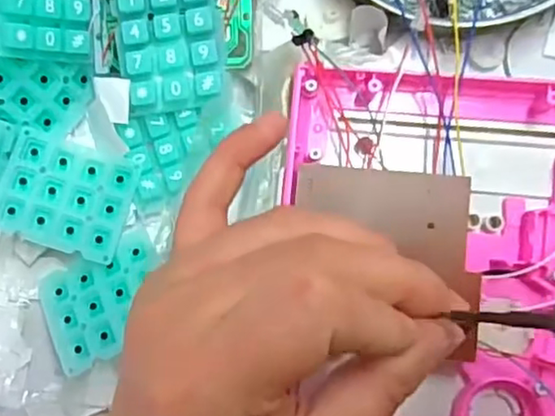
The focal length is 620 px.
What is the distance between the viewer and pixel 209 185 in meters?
0.20

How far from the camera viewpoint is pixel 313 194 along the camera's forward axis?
25.9 centimetres

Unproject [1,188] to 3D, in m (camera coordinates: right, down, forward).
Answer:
(-0.126, -0.009, 0.269)

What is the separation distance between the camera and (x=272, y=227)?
0.614 ft

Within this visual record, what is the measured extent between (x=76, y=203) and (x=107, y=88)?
5.5 centimetres

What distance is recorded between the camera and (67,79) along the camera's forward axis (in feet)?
0.94

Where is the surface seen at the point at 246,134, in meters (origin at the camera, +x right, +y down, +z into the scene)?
(-0.011, -0.024, 0.202)

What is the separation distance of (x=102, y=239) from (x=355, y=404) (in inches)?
5.84

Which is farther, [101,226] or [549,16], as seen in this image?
[549,16]

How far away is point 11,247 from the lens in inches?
11.26

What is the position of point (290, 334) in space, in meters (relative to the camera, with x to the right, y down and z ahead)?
(0.002, 0.028, 0.143)

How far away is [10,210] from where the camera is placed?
0.27 meters

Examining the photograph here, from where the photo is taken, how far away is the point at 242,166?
20.4 cm

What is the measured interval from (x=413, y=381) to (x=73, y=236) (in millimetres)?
165

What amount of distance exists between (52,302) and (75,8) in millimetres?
137

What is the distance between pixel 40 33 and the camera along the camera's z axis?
0.859ft

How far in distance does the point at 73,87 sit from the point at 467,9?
0.608ft

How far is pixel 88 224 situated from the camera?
0.913 ft

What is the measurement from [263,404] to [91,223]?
0.516 feet
